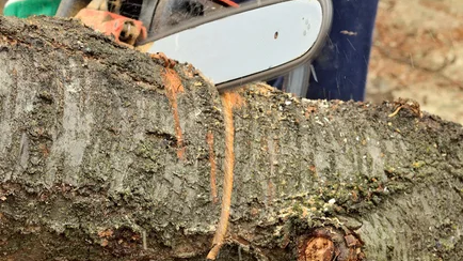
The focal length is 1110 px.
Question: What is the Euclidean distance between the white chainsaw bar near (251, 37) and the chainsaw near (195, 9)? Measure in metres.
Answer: ~0.14 m

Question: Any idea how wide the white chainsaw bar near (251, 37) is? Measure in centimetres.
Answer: ~10 cm

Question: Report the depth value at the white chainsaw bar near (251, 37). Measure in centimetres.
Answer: ~150 cm

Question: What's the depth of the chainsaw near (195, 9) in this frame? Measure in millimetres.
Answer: ~1609 mm

